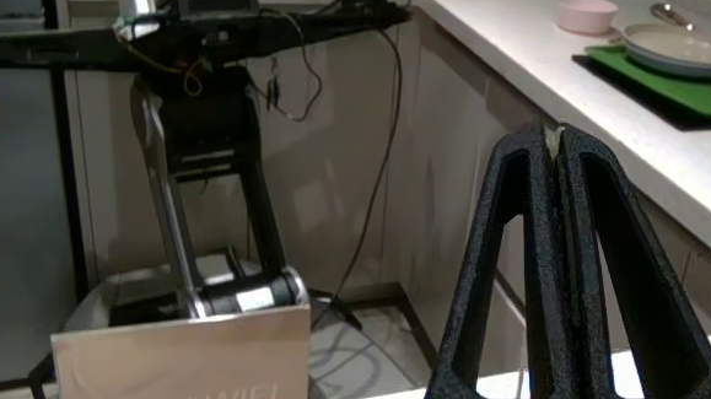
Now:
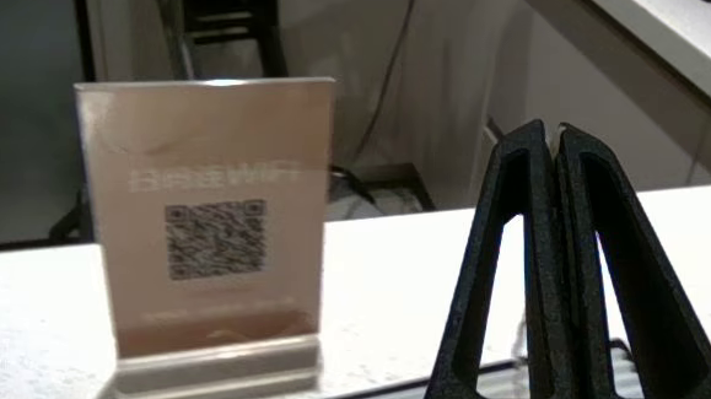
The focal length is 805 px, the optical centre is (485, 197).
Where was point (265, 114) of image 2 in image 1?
[241, 345]
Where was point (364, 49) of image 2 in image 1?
[347, 172]
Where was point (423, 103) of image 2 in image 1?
[407, 222]
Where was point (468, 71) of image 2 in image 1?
[451, 193]
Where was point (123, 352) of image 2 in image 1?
out of view
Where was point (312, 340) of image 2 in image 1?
out of view
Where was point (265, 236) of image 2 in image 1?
out of view
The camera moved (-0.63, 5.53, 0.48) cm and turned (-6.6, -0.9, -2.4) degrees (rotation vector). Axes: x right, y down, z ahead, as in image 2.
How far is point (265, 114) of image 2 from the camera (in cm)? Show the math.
Same point in image 1: (241, 345)
Lens distortion: small
Without the rotation = (241, 345) rotated by (6.6, 0.9, 2.4) degrees = (254, 240)
Shift in y = 240 - 114 = 126 px
Pixels from centre = 240 - 197 = 43 px
Depth = (focal length * move down - pixels from centre * move ahead) / shift = (805 * 5.53 - 43 * 0.48) / 126 = (4451.65 - 20.64) / 126 = 4431.01 / 126 = 35.2 cm
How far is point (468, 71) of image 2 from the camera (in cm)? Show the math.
Same point in image 1: (451, 193)
Lens distortion: small
Without the rotation = (451, 193) rotated by (6.6, 0.9, 2.4) degrees = (466, 99)
Shift in y = 99 - 71 = 28 px
Pixels from centre = 99 - 197 = -98 px
Depth = (focal length * move down - pixels from centre * move ahead) / shift = (805 * 5.53 - (-98) * 0.48) / 28 = (4451.65 - (-47.04)) / 28 = 4498.69 / 28 = 160.7 cm
